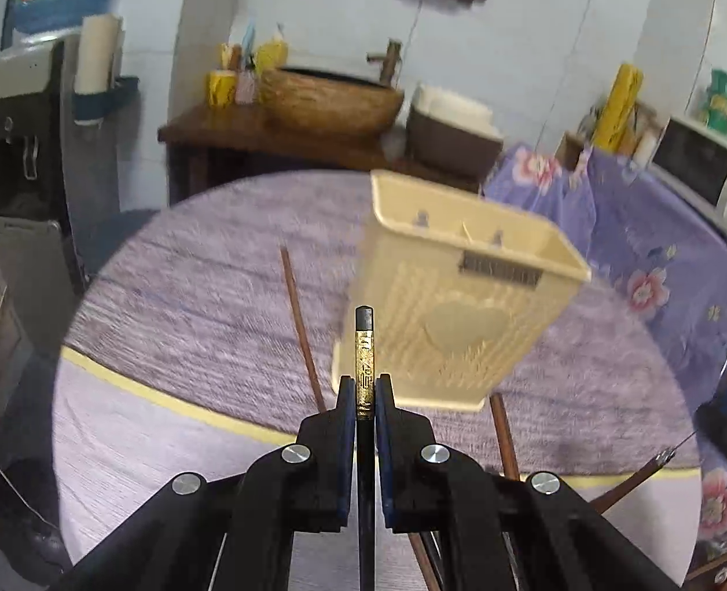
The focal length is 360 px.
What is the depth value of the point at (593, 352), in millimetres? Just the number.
383
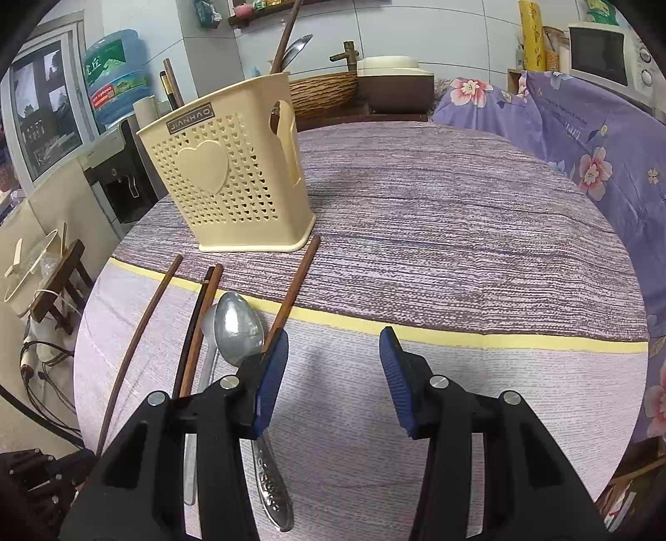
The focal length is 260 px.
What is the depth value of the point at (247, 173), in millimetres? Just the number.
183
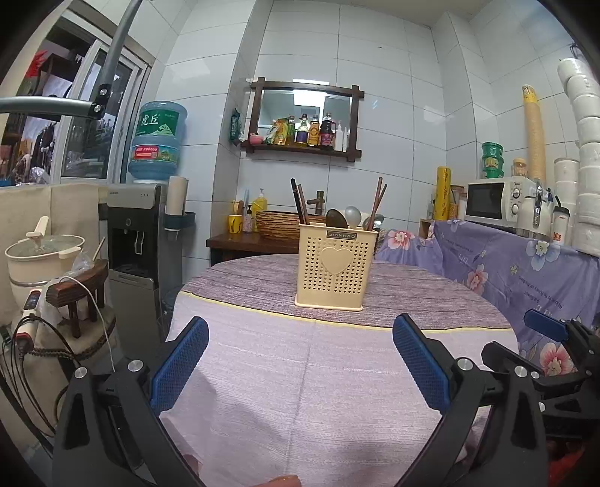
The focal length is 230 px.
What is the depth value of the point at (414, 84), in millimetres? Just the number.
1260
